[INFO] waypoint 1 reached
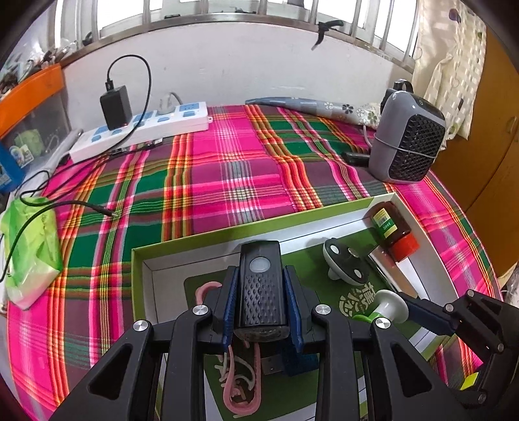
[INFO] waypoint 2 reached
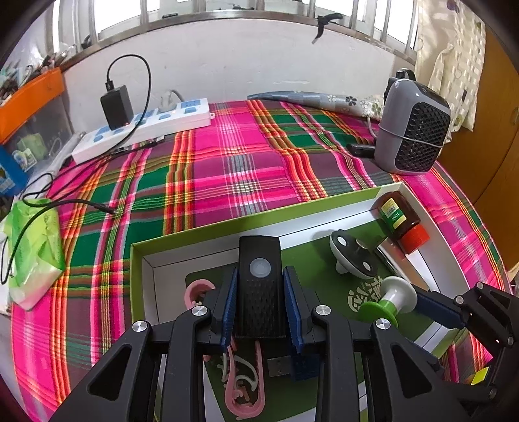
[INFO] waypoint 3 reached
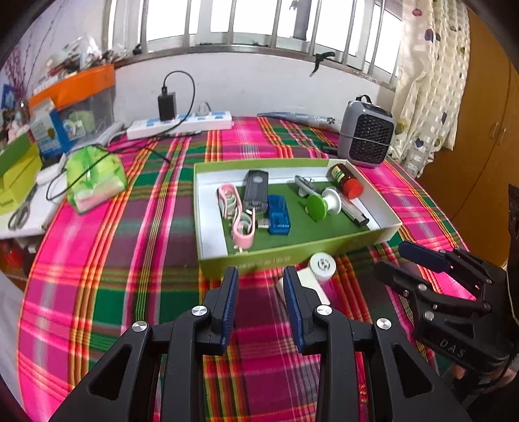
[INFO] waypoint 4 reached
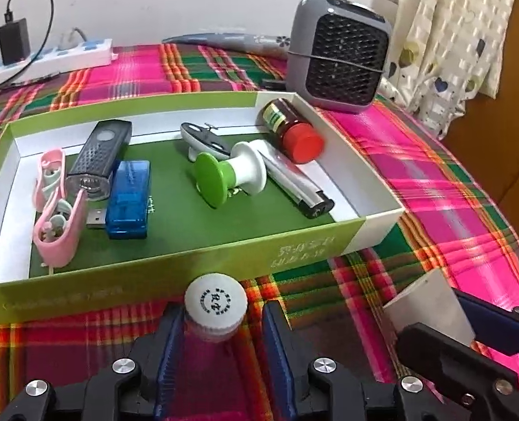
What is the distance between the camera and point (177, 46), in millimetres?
427 mm
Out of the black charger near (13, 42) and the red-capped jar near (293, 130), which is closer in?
the red-capped jar
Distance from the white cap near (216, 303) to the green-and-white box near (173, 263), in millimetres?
24 mm
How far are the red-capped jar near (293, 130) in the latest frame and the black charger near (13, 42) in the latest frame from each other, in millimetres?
402 mm
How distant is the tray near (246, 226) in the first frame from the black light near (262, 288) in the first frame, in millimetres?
44 mm
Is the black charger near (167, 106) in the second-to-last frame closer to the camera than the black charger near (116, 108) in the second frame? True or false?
false
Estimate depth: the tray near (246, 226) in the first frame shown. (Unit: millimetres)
133 mm
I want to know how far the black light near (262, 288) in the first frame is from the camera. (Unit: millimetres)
106 mm
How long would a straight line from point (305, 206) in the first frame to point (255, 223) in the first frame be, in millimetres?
82 mm
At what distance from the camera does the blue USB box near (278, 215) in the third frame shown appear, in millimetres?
219 mm
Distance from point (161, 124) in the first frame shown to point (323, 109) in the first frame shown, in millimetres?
293 mm
